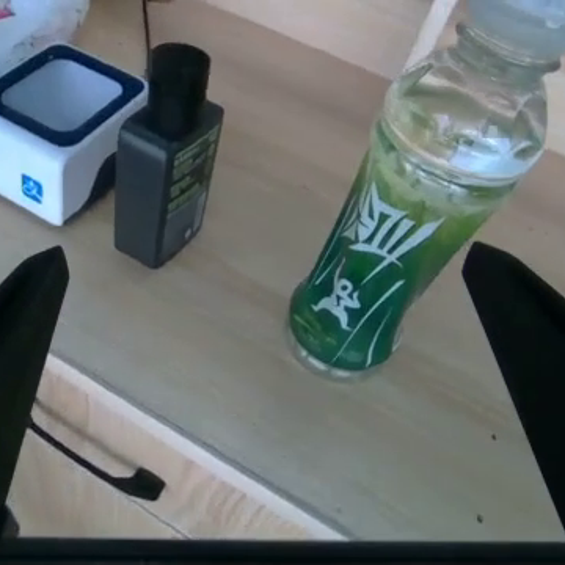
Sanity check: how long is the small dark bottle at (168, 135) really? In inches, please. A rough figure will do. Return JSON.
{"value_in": 5}
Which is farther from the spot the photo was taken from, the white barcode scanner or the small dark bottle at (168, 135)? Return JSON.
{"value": "white barcode scanner"}
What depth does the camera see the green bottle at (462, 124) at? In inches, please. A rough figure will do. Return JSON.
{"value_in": 8}
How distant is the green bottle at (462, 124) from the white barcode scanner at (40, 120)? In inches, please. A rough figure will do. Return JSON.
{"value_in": 11}
